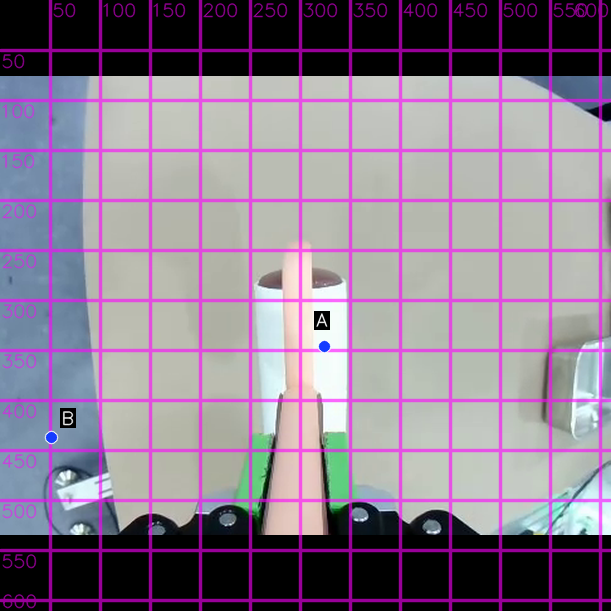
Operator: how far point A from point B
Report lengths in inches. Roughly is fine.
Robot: 46 inches
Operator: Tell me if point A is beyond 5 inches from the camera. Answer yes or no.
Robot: Yes
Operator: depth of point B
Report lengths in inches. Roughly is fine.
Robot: 42 inches
